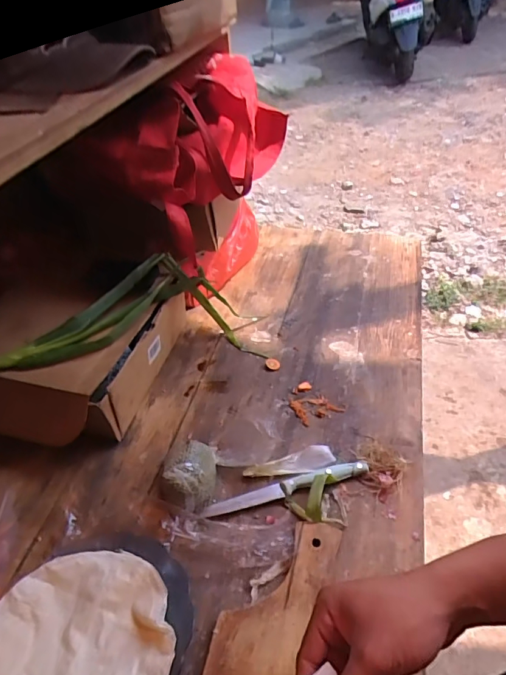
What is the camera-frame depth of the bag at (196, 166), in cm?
76.1
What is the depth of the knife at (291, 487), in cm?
56.6
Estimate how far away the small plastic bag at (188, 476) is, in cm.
55.8
